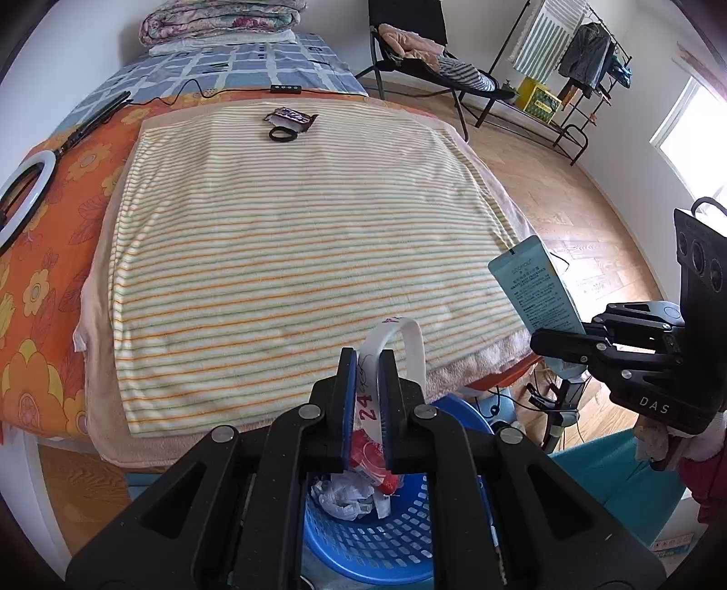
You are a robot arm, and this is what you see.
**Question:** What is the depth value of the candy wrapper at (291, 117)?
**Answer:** roughly 36.5 cm

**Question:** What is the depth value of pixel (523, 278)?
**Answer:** roughly 14.6 cm

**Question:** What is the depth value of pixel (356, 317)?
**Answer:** roughly 25.2 cm

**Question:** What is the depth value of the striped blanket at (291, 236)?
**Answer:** roughly 27.4 cm

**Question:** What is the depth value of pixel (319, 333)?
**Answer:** roughly 23.5 cm

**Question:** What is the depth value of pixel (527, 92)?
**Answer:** roughly 140.8 cm

